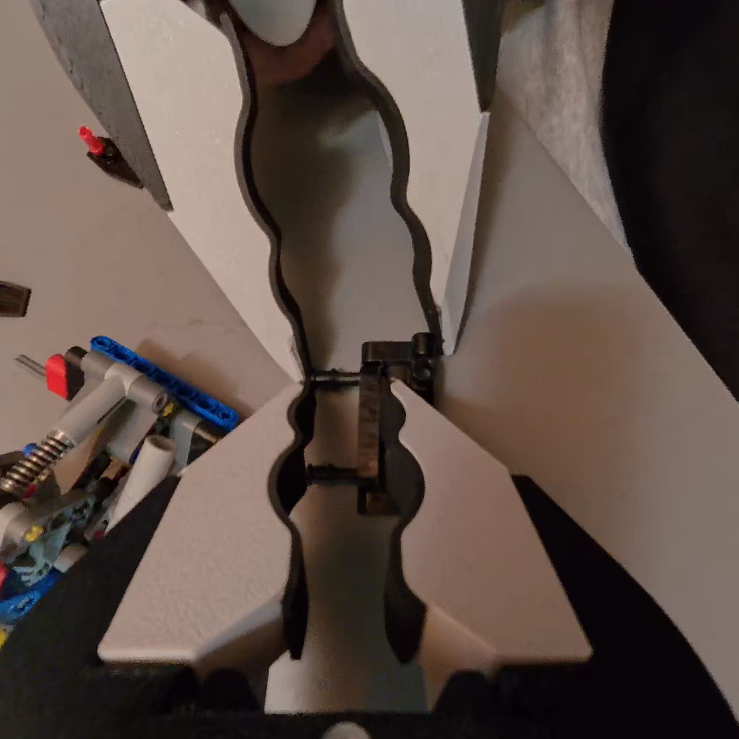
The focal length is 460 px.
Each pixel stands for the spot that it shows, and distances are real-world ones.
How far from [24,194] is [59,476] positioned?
0.437 feet

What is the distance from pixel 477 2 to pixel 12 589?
0.168 m

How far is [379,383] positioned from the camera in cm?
15.2

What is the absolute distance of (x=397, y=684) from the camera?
0.129m

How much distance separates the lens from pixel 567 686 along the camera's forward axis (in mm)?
56

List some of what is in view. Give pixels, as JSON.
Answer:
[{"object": "brick model", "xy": [37, 486]}, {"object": "black pinned beam", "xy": [373, 439]}]

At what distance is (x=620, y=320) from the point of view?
0.155 meters

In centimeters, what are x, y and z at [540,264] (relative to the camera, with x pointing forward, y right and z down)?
(16.4, 5.6, -3.2)

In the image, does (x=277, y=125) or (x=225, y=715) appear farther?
(x=277, y=125)

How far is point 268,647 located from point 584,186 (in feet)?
0.692

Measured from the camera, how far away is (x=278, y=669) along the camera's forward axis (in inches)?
5.26

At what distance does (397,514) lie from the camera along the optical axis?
14.2 cm

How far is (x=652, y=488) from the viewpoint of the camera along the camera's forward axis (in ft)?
0.453

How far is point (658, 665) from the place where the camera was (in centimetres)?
5.9

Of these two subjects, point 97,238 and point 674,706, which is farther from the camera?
point 97,238

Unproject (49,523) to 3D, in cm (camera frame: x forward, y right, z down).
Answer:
(10.3, -7.8, 3.8)

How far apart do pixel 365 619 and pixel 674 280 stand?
0.163 meters
